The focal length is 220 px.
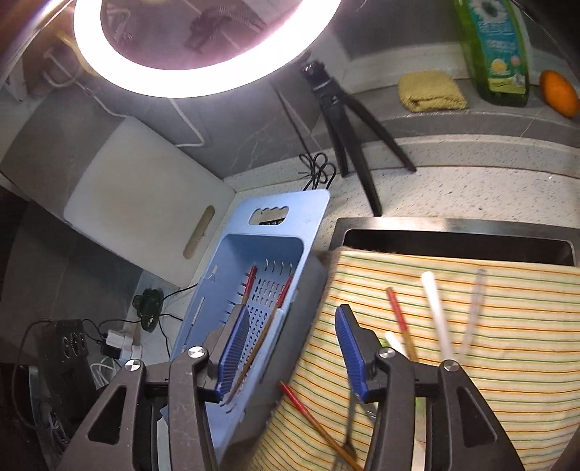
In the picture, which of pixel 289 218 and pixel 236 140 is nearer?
pixel 289 218

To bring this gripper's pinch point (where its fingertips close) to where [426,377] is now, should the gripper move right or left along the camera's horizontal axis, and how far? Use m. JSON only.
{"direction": "right", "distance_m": 0.046}

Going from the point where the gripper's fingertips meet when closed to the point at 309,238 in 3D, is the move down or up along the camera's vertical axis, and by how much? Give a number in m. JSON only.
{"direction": "up", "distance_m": 0.050}

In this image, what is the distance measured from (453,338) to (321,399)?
0.452 ft

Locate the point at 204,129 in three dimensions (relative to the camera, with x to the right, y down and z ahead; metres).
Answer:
(-0.175, -0.247, 0.380)

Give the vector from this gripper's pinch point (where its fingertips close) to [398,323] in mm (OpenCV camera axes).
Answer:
(97, 29, 53)

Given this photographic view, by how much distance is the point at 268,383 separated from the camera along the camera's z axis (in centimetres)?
20.3

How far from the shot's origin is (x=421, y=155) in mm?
265

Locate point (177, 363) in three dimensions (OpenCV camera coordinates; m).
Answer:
(-0.042, 0.040, 0.067)

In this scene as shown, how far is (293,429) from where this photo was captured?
0.603 ft

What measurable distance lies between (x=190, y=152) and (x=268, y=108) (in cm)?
26.0

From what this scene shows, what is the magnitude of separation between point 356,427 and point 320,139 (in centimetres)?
39.1

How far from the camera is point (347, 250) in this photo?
24.5 centimetres

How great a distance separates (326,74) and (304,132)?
0.492 ft

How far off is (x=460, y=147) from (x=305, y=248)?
0.836 ft

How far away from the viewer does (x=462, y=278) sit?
0.535 ft

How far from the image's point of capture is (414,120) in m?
0.229

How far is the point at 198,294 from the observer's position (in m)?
0.314

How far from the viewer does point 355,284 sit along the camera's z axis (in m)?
0.228

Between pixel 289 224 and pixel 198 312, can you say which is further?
pixel 198 312

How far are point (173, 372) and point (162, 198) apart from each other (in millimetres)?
478

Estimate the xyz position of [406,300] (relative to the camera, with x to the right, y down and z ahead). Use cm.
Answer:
(10.9, 4.6, 19.0)

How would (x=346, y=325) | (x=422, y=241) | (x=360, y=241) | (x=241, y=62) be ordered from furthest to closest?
(x=360, y=241)
(x=422, y=241)
(x=241, y=62)
(x=346, y=325)

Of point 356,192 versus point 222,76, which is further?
point 356,192

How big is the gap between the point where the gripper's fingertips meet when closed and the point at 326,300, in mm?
113

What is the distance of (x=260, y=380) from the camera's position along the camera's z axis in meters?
0.192

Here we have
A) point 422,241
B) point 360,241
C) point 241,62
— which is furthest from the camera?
point 360,241
